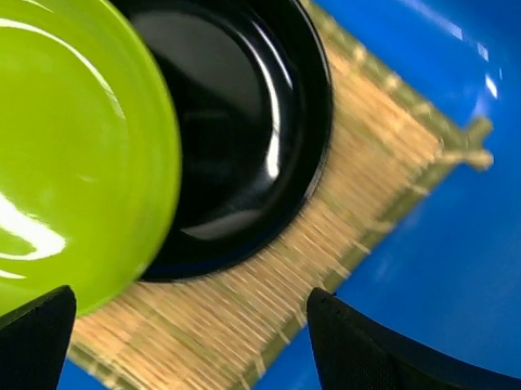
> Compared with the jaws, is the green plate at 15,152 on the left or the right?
Left.
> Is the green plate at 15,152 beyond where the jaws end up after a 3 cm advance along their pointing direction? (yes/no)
Yes.
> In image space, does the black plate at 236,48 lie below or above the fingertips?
Above.
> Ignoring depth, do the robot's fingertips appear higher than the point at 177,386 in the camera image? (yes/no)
Yes.
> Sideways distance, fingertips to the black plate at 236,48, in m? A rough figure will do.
0.02 m to the right.
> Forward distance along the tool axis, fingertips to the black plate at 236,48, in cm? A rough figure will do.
~11 cm.
